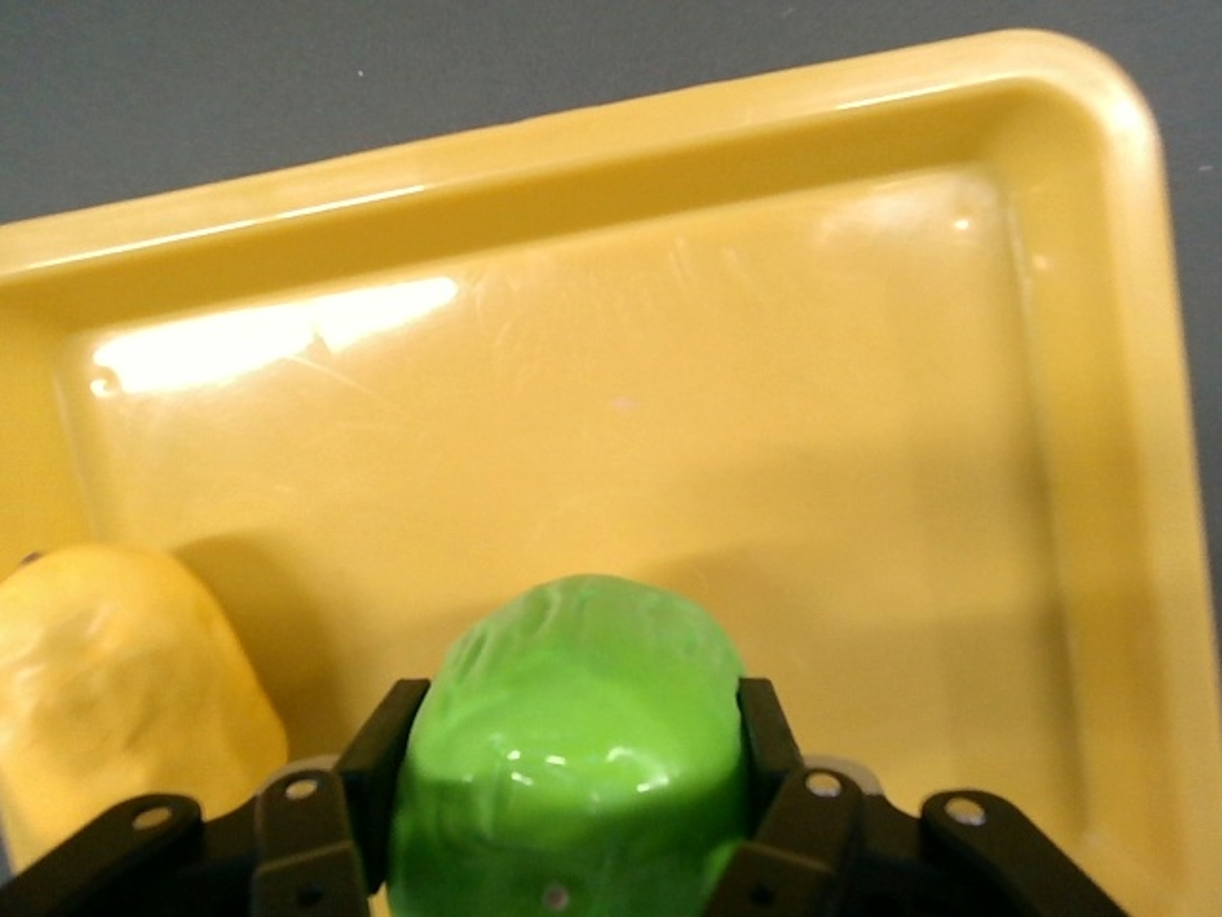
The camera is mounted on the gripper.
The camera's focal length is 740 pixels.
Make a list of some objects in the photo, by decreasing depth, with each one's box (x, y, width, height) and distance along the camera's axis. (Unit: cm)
yellow tray: [0, 32, 1222, 883]; 21.5 cm
yellow plastic toy fruit: [0, 544, 286, 325]; 17.4 cm

